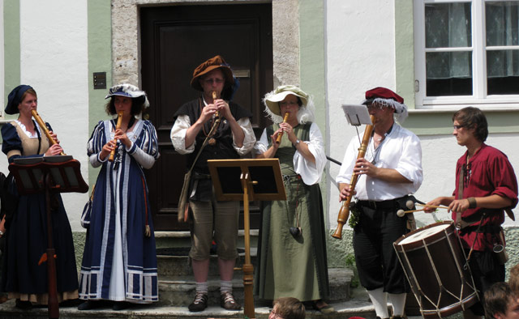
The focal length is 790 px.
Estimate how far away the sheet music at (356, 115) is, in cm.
566.4
